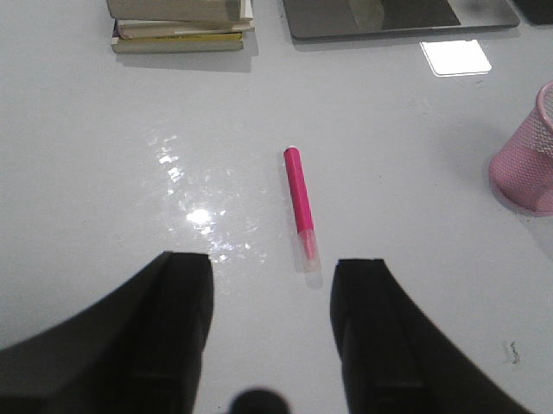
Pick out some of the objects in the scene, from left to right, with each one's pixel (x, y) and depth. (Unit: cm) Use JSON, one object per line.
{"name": "book", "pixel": [126, 28], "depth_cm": 49.1}
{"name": "book", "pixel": [231, 41], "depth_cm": 51.1}
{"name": "pink marker", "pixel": [304, 222], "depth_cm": 38.1}
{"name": "white sticky note", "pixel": [458, 58], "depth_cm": 52.8}
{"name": "pink mesh pen holder", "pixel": [522, 170], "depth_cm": 38.9}

